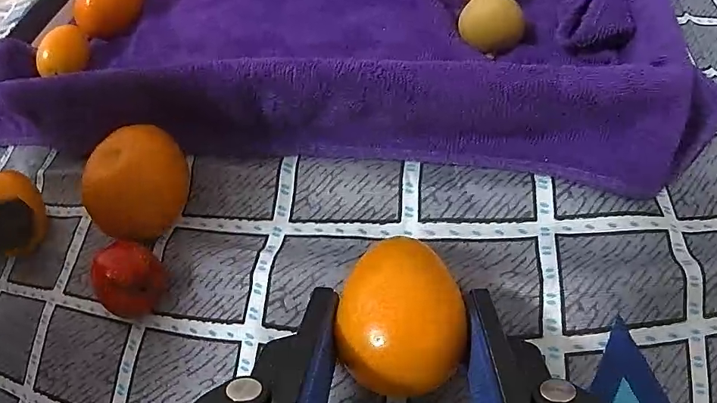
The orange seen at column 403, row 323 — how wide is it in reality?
3.0 centimeters
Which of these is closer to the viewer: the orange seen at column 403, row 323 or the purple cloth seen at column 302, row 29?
the orange
